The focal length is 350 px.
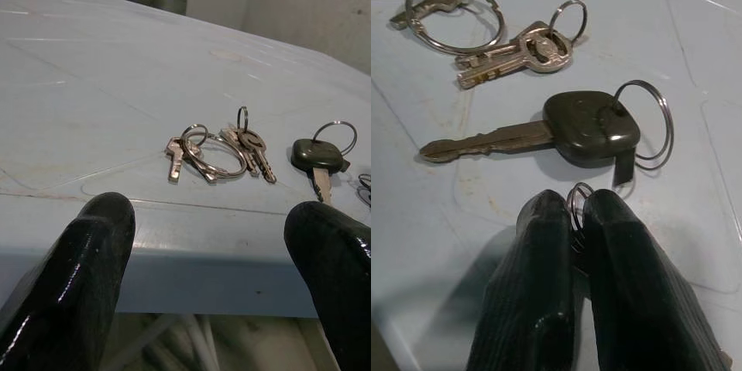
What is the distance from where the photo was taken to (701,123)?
16.5cm

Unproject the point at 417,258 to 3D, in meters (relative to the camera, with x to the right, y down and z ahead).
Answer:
(-0.039, 0.020, 0.098)

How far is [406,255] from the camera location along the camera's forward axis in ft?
0.318

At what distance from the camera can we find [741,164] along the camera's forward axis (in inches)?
6.25

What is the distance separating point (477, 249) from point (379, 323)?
0.032 m

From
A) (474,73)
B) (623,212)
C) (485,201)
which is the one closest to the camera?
(623,212)

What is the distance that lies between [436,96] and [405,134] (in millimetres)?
22

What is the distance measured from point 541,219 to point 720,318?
0.072 meters

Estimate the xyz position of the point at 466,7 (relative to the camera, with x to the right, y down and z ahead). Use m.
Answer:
(-0.042, -0.083, 0.162)

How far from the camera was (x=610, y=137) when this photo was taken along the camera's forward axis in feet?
0.409

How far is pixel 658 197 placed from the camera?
13.5cm

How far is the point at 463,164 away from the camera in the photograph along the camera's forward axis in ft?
0.391

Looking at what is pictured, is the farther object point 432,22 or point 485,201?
point 432,22

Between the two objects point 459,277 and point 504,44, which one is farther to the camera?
point 504,44

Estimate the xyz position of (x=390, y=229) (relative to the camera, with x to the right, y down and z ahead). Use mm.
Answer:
(-48, 13, 100)

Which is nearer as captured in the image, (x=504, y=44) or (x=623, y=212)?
(x=623, y=212)

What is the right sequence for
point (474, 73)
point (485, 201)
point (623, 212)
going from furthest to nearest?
1. point (474, 73)
2. point (485, 201)
3. point (623, 212)

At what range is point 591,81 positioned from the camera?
0.529ft

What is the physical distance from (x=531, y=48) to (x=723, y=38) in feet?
0.431

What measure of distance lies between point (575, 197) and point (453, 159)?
0.044m

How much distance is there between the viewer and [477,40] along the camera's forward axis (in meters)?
0.152

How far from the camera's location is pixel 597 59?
17.0cm

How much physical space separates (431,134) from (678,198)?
0.095 meters
